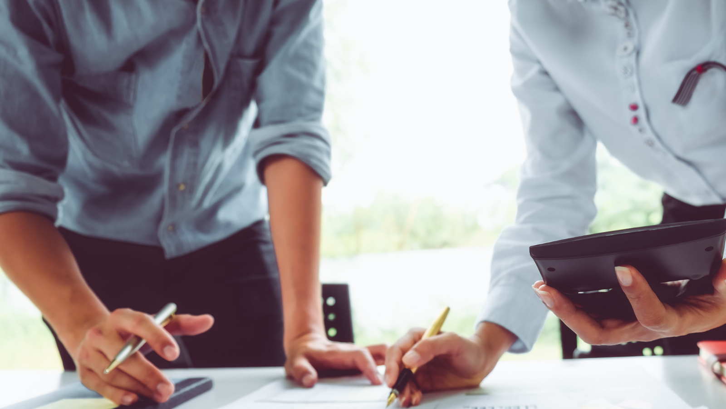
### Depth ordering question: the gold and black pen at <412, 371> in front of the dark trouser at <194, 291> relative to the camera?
yes

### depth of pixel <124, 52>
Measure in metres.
0.95 m

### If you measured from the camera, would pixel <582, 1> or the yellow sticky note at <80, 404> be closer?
the yellow sticky note at <80, 404>

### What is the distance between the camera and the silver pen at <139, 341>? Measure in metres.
0.76 m

